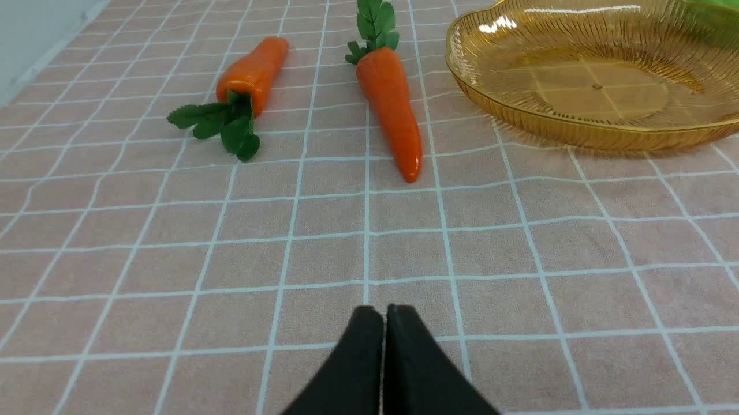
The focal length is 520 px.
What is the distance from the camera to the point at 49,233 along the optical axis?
1.125ft

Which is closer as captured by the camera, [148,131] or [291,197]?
[291,197]

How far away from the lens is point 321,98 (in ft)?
1.482

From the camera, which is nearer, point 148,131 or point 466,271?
point 466,271

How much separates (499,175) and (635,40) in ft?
0.753

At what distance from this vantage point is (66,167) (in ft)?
1.312

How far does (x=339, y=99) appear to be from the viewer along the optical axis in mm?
448

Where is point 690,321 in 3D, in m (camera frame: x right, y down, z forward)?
(0.157, 0.053, 0.259)

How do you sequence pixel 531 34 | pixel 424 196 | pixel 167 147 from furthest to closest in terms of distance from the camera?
pixel 531 34 → pixel 167 147 → pixel 424 196

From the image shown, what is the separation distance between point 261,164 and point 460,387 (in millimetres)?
323

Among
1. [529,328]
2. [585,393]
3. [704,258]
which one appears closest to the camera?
[585,393]

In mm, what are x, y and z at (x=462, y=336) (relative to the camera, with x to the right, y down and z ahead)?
(45, 61, 260)

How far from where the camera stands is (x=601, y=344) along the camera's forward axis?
0.252 metres

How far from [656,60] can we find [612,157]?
157 mm

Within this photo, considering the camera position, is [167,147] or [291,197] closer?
[291,197]

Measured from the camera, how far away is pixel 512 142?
38.1cm

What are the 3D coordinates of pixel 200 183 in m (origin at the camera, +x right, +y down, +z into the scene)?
(-0.122, -0.022, 0.372)

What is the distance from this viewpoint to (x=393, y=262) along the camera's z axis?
0.988 feet

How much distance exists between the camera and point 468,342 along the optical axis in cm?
25.8

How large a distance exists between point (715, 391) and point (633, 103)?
0.252 m

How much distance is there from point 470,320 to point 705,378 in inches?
4.20

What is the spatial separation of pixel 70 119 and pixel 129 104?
5.0 centimetres

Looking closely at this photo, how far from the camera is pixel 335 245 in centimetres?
31.4
